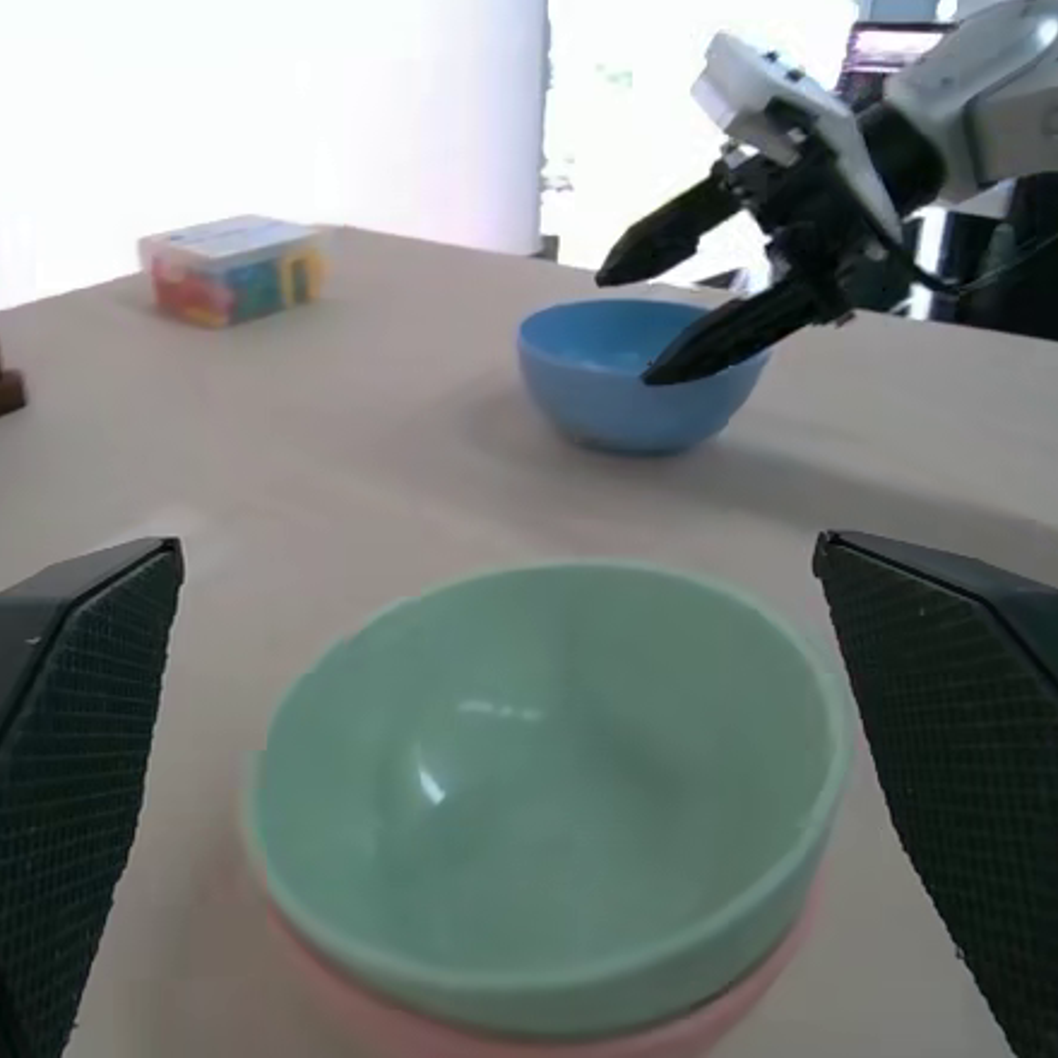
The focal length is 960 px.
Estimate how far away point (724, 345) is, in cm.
41.4
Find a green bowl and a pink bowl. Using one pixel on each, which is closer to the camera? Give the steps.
Green bowl: pixel (542, 806), depth ≈ 26.9 cm
Pink bowl: pixel (333, 991), depth ≈ 18.6 cm
Compare the depths: 18.6 < 26.9
Answer: pink bowl
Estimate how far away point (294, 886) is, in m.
0.22
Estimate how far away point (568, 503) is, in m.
0.45
